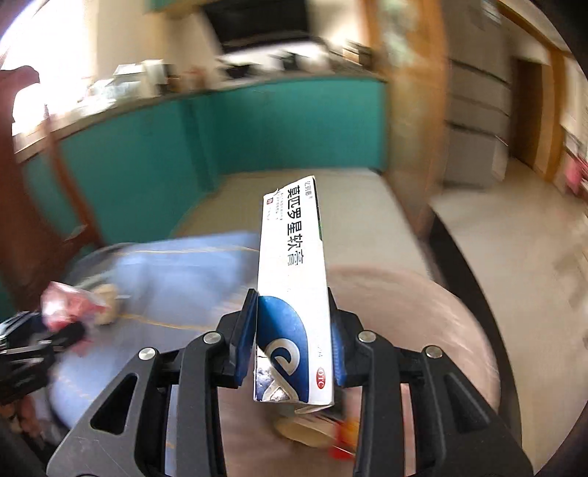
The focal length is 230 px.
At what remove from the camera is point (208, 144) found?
1435mm

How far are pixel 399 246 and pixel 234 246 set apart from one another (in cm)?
84.9

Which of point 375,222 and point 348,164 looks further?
point 348,164

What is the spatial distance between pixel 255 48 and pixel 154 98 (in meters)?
1.235

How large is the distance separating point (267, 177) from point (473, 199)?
5.303 feet

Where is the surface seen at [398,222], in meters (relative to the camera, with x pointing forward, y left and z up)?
(1.117, -0.581, 0.085)

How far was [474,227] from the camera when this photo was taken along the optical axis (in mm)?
1018

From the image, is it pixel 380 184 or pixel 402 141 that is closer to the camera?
pixel 402 141

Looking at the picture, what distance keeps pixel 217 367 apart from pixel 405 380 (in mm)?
67

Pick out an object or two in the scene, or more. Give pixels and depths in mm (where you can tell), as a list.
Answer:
- ointment box (294, 294): 103 mm
- blue tablecloth (165, 264): 362 mm
- pink plastic bag (63, 305)
- lined bin (423, 312): 210 mm

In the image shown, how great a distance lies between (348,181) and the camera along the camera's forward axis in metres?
1.544

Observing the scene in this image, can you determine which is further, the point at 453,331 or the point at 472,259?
the point at 472,259

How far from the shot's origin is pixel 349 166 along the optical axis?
1.627 meters

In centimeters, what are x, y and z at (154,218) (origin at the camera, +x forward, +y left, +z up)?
(96.7, 67.0, 9.9)

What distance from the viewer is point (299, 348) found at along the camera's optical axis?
88 mm

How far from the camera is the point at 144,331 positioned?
0.248 meters

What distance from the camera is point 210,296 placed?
293 millimetres

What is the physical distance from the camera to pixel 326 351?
0.081 metres
